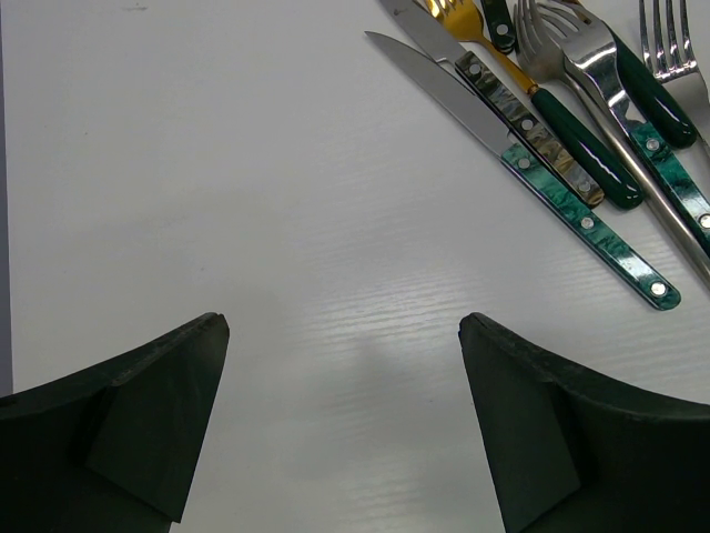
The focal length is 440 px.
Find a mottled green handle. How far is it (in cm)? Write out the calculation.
Position in the image: (588, 227)
Endpoints: (507, 151), (673, 307)
Span in pixels = sqrt((673 - 507)^2 + (307 - 151)^2) = 228 px
Real span ≈ 11.4 cm
Depth = focal length * real span / span in pixels = 440 * 11.4 / 228 = 22.0 cm
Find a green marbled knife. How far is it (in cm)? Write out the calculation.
Position in the image: (455, 97)
Endpoints: (392, 39), (675, 307)
Span in pixels = sqrt((675 - 392)^2 + (307 - 39)^2) = 390 px
Real span ≈ 21.8 cm
Depth = focal length * real span / span in pixels = 440 * 21.8 / 390 = 24.6 cm
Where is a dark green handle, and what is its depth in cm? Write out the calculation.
Position in the image: (590, 152)
Endpoints: (539, 89), (635, 206)
Span in pixels = sqrt((635 - 539)^2 + (206 - 89)^2) = 151 px
Real span ≈ 8.1 cm
Depth = focal length * real span / span in pixels = 440 * 8.1 / 151 = 23.6 cm
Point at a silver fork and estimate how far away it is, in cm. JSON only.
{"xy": [677, 69], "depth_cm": 22.4}
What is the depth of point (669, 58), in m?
0.226
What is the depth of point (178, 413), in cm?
11.1
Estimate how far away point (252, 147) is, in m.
0.284
